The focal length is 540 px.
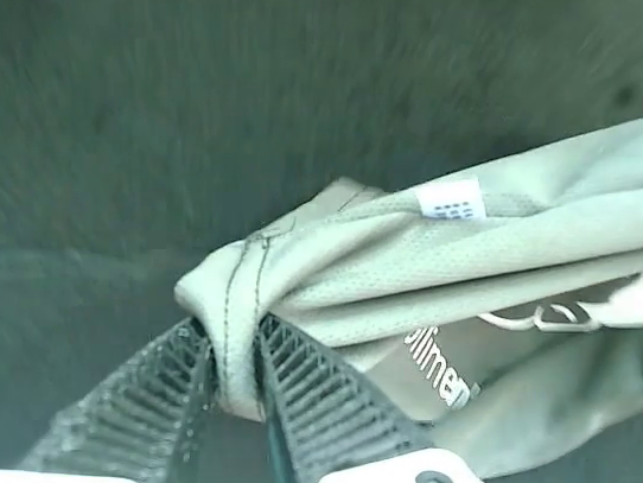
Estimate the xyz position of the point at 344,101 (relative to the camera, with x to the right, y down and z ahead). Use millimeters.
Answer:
(10, -62, 242)

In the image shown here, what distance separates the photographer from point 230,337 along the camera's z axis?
121 mm

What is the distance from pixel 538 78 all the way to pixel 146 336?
8.36 inches

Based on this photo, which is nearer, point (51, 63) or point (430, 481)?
point (430, 481)

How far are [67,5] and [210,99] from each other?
73 mm

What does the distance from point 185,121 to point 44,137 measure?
64 millimetres

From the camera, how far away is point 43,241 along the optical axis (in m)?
0.240

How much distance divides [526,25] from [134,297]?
213 millimetres

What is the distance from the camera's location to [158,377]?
100 mm

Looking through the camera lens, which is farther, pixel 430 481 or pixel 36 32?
pixel 36 32

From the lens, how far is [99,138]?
0.774ft

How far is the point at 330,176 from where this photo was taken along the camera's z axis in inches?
9.67

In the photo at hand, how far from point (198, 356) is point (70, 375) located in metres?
0.170

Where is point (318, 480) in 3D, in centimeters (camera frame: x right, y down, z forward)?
(0.0, 3.5, 8.0)

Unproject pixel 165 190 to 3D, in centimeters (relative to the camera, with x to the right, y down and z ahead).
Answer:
(-7.1, -2.3, 24.0)

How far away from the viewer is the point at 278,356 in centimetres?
11.1

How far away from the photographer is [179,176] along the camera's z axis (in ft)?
0.788

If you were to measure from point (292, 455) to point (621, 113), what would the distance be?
234mm

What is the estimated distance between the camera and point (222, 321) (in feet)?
0.398

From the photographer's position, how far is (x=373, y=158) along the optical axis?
0.246 meters

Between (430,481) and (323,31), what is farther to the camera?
(323,31)
